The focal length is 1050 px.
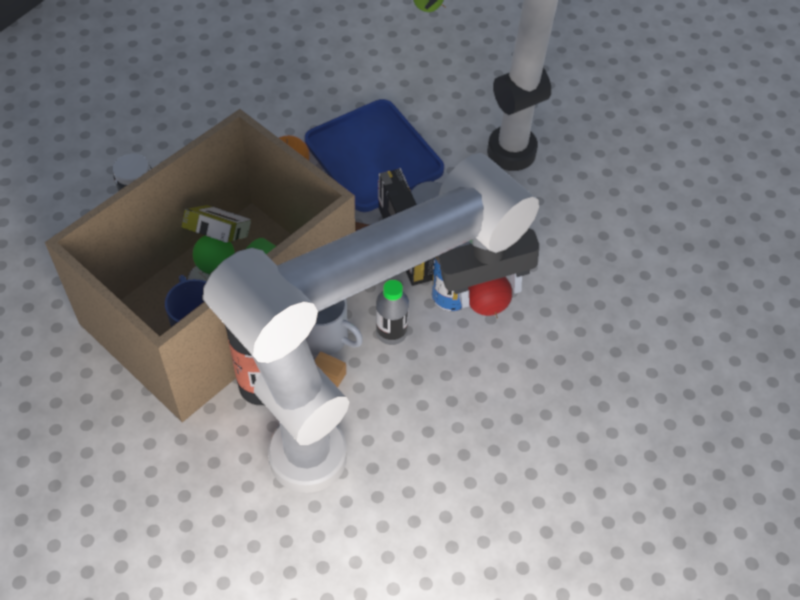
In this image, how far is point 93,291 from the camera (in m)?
1.503

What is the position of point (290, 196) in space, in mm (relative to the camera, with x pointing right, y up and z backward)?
(-181, 171, -1730)

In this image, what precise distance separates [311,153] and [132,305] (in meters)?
0.442

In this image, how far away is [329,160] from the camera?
75.66 inches

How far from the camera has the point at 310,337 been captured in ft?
5.420

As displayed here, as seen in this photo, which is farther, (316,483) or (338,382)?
(338,382)

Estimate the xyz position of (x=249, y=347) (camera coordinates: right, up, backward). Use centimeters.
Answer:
(-16.7, -5.3, -116.2)

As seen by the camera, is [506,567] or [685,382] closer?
[506,567]

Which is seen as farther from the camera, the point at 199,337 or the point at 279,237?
the point at 279,237

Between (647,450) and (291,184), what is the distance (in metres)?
0.701

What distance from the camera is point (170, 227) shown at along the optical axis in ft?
5.650

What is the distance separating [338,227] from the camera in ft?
5.312

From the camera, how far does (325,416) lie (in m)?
1.406

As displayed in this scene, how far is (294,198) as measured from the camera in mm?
1723

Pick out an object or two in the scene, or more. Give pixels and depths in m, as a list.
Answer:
- tray (372, 151): 1.937 m
- ball (211, 253): 1.660 m

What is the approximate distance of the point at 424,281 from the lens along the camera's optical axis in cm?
177.1

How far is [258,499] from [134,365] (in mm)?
284

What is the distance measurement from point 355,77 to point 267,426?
0.772 metres
